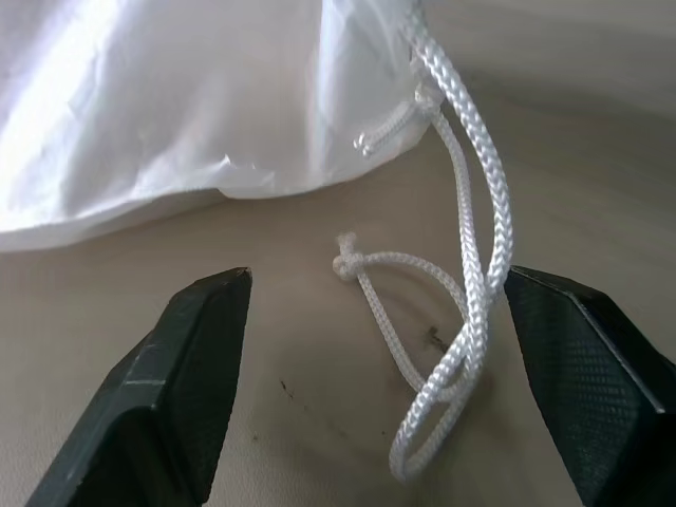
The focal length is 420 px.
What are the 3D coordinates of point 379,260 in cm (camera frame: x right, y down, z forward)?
(1.2, 0.1, 12.8)

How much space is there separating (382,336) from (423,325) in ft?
0.04

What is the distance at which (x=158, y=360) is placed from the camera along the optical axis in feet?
0.20

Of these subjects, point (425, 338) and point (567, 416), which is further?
point (425, 338)

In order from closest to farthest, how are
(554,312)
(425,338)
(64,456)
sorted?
(64,456)
(554,312)
(425,338)

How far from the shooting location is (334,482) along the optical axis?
92 mm

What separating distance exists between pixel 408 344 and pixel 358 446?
0.03 m

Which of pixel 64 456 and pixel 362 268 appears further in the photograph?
pixel 362 268

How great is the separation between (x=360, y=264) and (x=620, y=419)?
0.252 feet

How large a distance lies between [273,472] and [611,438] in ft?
0.22

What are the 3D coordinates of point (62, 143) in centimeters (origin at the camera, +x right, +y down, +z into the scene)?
(-7.0, -2.9, 10.4)

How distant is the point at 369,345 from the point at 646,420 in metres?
0.07

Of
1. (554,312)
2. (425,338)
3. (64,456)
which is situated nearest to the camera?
(64,456)

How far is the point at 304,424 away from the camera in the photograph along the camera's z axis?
0.326 ft

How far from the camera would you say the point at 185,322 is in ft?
0.23

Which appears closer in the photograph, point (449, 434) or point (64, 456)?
point (64, 456)

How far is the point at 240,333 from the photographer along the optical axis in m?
0.09

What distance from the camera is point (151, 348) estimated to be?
6.5 cm

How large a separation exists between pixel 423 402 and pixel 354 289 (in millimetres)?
44

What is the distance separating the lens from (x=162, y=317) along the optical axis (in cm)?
7.2

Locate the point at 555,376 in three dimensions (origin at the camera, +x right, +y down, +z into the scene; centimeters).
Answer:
(4.1, 2.3, 7.8)

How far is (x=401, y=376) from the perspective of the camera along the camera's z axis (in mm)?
110

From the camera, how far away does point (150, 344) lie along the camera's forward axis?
0.07 m
